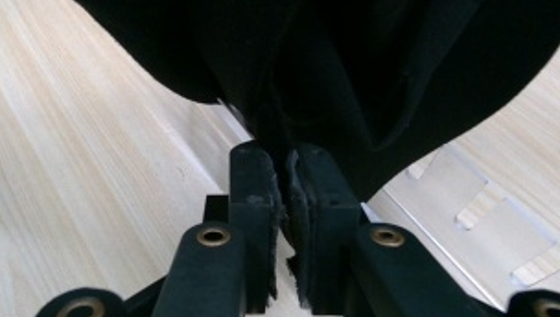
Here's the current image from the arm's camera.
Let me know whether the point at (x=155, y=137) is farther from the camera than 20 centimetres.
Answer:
Yes
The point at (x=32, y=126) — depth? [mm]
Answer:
259
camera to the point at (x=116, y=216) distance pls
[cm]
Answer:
23.8
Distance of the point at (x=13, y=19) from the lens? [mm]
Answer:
308
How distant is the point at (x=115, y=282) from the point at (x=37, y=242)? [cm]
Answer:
5.3
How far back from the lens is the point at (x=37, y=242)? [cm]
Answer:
22.0
